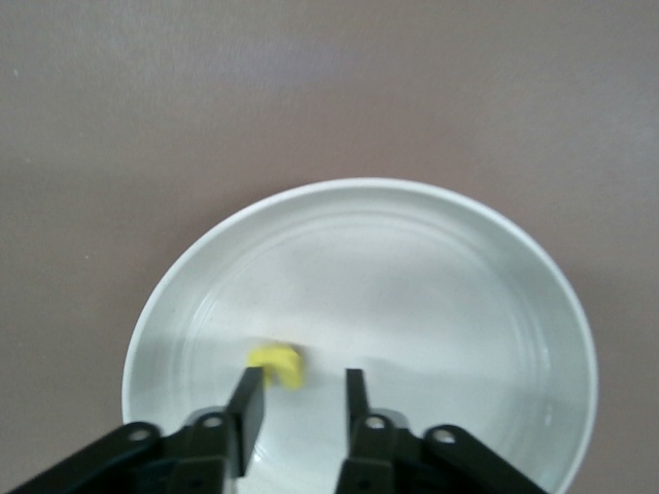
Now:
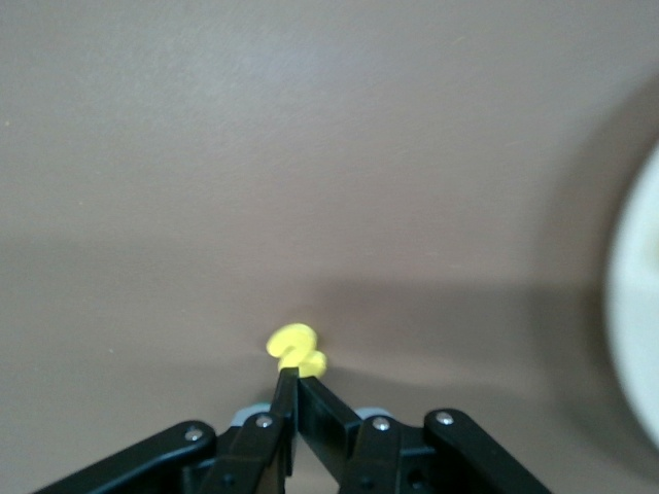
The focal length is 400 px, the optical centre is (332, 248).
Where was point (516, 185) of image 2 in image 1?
[91, 293]
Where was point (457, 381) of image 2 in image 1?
[52, 454]
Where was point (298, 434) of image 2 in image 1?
on the gripper
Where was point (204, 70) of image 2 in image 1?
out of view
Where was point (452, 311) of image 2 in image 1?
[42, 394]
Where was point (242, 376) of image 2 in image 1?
out of view
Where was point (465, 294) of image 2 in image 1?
[53, 381]
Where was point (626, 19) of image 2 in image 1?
[178, 161]
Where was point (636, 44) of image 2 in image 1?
[188, 185]
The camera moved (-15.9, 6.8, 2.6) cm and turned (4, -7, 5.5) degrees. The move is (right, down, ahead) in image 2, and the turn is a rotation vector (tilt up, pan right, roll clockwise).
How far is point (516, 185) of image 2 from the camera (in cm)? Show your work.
Match in image 1: (91, 293)
Lens distortion: small
Corrected for the turn = (91, 293) rotated by (-4, 7, -5.5) degrees = (157, 337)
Disparity in x = 157 − 516 = -359 px
Pixels from centre = 157 − 332 = -175 px
Depth = (focal length × move right − pixels from centre × move ahead) ÷ disparity = (400 × (-15.9) − (-175) × 2.6) ÷ (-359) = (-6360 − (-455)) ÷ (-359) = -5905 ÷ (-359) = 16.4 cm
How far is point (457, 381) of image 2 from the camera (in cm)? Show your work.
Match in image 1: (52, 454)
Lens distortion: small
Corrected for the turn = (52, 454) rotated by (-4, 7, -5.5) degrees = (131, 497)
Disparity in x = 131 − 457 = -326 px
Pixels from centre = 131 − 332 = -201 px
Depth = (focal length × move right − pixels from centre × move ahead) ÷ disparity = (400 × (-15.9) − (-201) × 2.6) ÷ (-326) = (-6360 − (-522.6)) ÷ (-326) = -5837.4 ÷ (-326) = 17.9 cm
